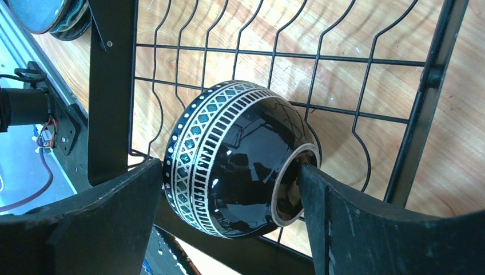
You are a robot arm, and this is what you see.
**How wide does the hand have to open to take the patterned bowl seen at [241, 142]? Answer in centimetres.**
Approx. 7.2 centimetres

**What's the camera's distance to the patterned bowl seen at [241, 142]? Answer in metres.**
Approx. 0.118 metres

